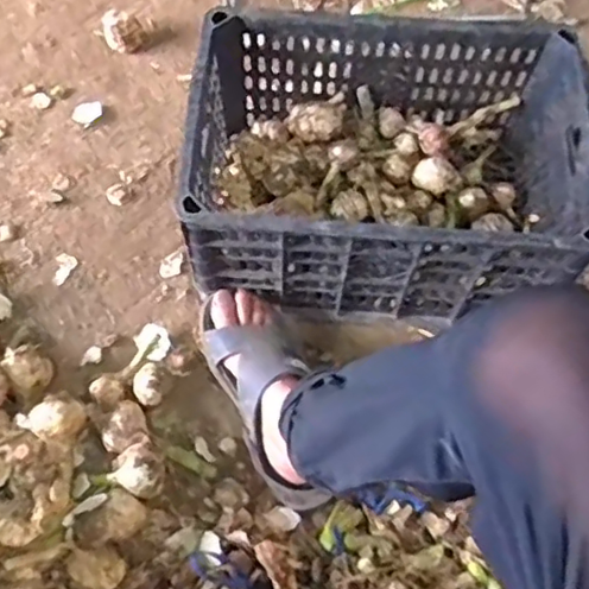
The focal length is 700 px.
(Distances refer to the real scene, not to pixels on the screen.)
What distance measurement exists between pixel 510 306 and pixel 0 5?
107.4cm

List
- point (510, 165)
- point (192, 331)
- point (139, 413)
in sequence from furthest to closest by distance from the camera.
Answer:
point (510, 165), point (192, 331), point (139, 413)

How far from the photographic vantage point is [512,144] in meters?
0.978

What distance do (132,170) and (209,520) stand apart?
1.629 feet

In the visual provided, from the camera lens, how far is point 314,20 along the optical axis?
0.820m

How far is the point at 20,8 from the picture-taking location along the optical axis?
1.122 meters

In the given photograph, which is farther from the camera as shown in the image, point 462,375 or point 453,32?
point 453,32

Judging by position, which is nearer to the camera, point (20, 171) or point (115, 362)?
point (115, 362)

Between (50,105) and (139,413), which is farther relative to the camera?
(50,105)

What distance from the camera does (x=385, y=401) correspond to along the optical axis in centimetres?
48.9

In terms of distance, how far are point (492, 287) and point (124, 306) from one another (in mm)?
458

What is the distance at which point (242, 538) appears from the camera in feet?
2.412

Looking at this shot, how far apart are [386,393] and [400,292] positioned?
1.196ft

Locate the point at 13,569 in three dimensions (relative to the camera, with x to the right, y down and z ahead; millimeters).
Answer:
(-276, 270, 671)

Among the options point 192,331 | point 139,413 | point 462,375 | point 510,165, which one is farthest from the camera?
point 510,165

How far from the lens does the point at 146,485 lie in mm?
744

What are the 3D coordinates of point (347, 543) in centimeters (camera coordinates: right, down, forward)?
(5.8, 27.6, 77.0)

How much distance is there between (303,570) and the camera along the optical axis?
752 millimetres

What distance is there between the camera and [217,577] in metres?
0.712

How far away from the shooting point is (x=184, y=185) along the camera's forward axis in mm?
714

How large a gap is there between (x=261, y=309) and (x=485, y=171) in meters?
0.383

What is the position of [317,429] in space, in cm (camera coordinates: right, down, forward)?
(2.0, 12.0, 61.8)

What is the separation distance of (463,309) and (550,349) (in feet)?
1.826
